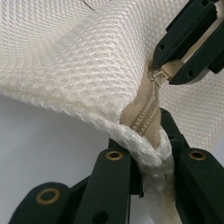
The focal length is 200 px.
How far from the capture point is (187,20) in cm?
9.3

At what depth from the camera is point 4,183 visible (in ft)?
0.344

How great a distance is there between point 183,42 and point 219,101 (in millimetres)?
92

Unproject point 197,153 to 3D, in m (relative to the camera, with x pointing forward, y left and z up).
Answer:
(0.065, -0.028, -0.014)

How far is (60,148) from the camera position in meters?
0.122

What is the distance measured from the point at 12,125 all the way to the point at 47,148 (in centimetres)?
2.4

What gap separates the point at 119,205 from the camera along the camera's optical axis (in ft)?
0.163

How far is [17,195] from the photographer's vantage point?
0.341 feet

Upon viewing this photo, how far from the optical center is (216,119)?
149 mm

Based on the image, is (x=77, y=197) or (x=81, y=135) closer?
(x=77, y=197)

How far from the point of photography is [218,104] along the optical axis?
6.22 inches

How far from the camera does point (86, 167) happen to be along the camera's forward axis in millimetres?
120

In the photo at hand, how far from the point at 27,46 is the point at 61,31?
0.036 metres

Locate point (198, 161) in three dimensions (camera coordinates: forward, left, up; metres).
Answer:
(0.061, -0.027, -0.015)

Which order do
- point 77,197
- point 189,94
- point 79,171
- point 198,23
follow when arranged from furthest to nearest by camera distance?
point 189,94 → point 79,171 → point 198,23 → point 77,197

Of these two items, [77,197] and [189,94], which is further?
[189,94]

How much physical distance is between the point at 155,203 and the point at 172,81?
0.057 m
